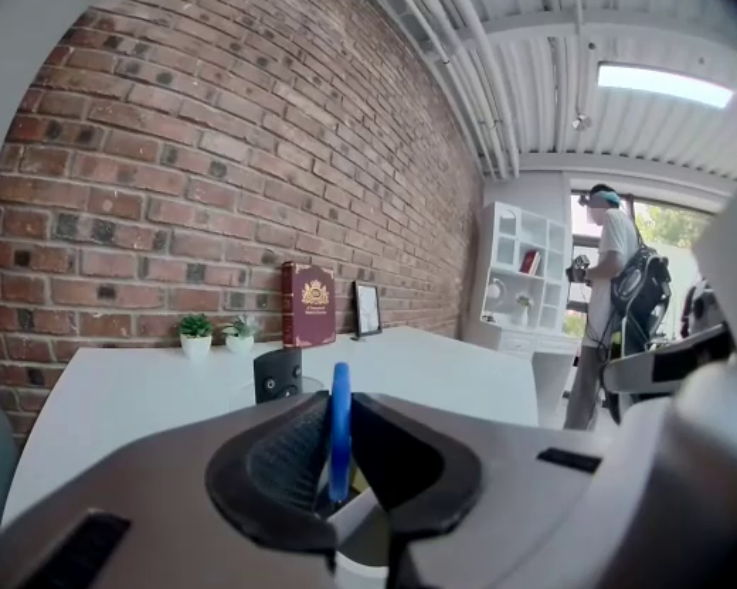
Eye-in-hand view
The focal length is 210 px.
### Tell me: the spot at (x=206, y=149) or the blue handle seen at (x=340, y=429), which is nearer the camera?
The blue handle seen at (x=340, y=429).

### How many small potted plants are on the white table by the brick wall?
Two plants

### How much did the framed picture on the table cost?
I can't tell its price from a photo.

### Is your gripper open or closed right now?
Closed on something blue

